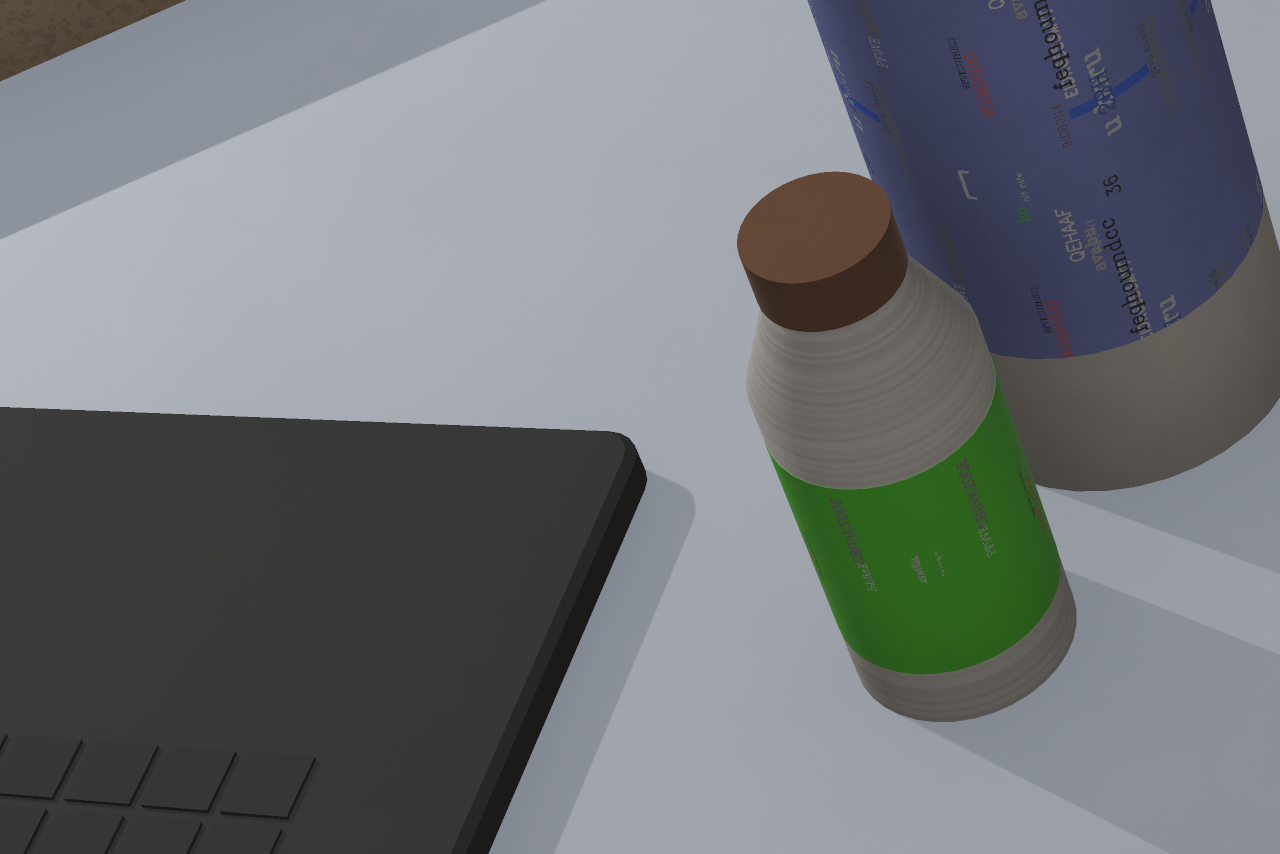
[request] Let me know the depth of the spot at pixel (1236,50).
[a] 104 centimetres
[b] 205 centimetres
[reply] a
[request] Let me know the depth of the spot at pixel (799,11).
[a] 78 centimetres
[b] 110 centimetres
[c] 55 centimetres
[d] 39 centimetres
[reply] b
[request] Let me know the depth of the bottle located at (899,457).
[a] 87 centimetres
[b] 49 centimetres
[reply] a
